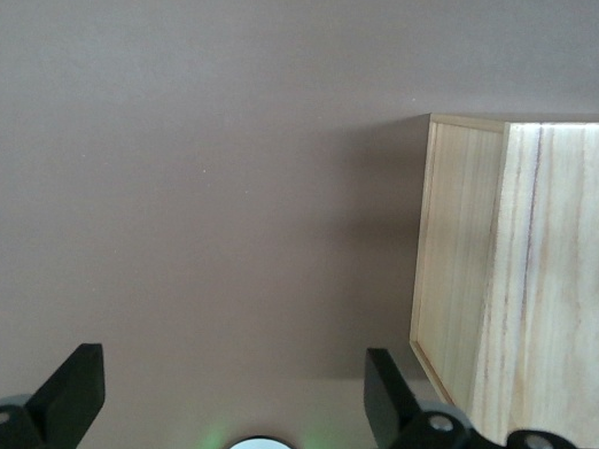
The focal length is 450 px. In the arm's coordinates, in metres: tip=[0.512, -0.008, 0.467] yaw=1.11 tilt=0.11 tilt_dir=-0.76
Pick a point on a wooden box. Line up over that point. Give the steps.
Wooden box: pixel (518, 339)
Going straight down, the gripper lands at: (266, 184)
Offset right in the image ≈ 0.255 m
Offset up in the image ≈ -0.130 m
Image right, in the arm's axes = (cos(yaw), sin(yaw)) = (cos(1.11), sin(1.11)) = (0.445, 0.896)
Image up, in the arm's axes = (-sin(yaw), cos(yaw)) = (-0.896, 0.445)
Move = offset right × image right + offset up × image up = 0.255 × (0.445, 0.896) + (-0.130) × (-0.896, 0.445) = (0.230, 0.171) m
New position = tip + move = (0.512, -0.008) + (0.230, 0.171) = (0.742, 0.163) m
Length of the move = √(0.230² + 0.171²) = 0.287 m
Lined up to begin with (within 0.02 m)? 0.287 ≥ 0.02, so no
